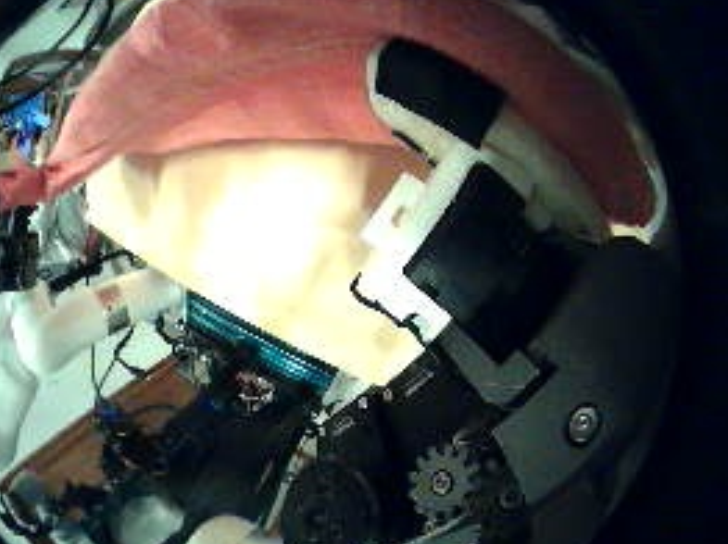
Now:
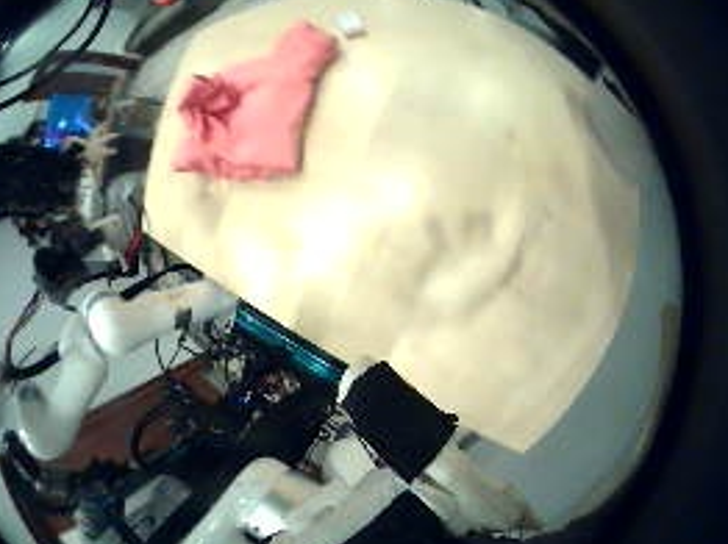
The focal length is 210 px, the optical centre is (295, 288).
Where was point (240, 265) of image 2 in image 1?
[179, 243]
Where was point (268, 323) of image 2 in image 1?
[228, 317]
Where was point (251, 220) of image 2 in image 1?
[187, 181]
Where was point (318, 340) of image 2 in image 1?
[289, 337]
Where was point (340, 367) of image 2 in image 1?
[322, 366]
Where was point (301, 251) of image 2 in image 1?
[252, 212]
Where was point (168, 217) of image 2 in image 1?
[106, 200]
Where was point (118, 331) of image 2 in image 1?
[40, 346]
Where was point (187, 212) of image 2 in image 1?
[122, 188]
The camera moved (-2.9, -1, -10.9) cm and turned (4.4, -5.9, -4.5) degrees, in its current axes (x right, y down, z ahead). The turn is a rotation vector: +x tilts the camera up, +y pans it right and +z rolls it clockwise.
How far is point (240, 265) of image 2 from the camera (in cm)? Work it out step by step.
Same point in image 1: (179, 243)
Lens distortion: too large to triangulate
Estimated depth ≈ 43.5 cm
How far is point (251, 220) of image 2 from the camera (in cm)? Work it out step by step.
Same point in image 1: (187, 181)
Lens distortion: too large to triangulate
Estimated depth ≈ 39.4 cm
